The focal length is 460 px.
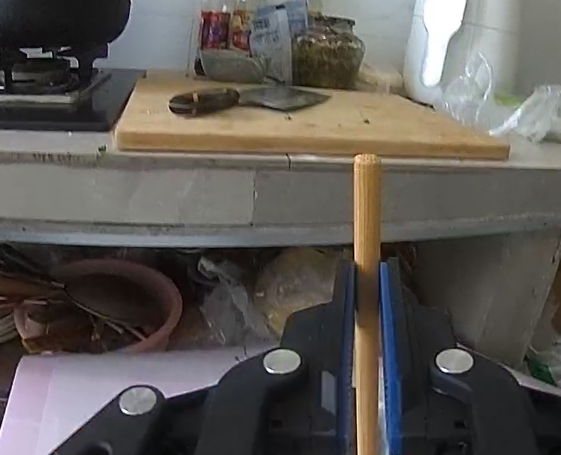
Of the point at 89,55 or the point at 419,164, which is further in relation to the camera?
the point at 89,55

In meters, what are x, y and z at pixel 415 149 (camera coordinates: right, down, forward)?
(0.143, -0.082, 0.472)

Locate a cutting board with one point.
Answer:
(305, 126)

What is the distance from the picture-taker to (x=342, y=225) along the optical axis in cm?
47.4

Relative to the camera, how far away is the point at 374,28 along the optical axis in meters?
0.938

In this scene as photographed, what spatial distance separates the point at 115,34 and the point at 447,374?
0.665 m

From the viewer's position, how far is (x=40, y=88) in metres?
0.545

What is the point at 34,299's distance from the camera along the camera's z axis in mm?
669

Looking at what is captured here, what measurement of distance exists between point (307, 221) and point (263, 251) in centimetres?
40.1

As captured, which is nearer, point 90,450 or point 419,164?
point 90,450

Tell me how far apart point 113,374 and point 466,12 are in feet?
2.573

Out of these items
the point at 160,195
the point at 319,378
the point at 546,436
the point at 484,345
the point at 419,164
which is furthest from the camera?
the point at 484,345

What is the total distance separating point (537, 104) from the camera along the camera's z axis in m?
0.575

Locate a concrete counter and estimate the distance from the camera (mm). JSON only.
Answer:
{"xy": [215, 194], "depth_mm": 432}

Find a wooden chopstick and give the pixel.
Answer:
(367, 359)

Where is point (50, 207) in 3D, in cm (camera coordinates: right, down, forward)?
(-22.1, -1.1, 40.4)

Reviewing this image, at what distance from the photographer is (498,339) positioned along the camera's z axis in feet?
2.298

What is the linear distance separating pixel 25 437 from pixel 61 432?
0.148 feet

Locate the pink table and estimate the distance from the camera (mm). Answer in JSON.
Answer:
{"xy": [57, 404], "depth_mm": 480}

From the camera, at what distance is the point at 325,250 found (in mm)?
754

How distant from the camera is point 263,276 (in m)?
0.766
